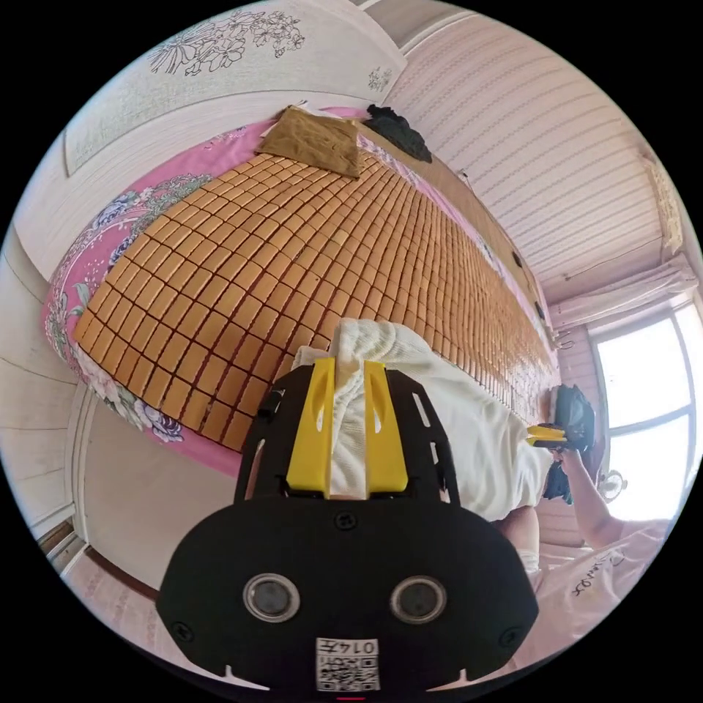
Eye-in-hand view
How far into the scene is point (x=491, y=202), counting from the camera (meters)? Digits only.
1.182
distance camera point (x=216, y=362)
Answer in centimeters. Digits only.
19.1
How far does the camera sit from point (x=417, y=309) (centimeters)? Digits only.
37.3
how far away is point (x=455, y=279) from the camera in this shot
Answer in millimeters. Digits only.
500
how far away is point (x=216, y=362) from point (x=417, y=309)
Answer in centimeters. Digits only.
33.7
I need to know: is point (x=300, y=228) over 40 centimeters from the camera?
No
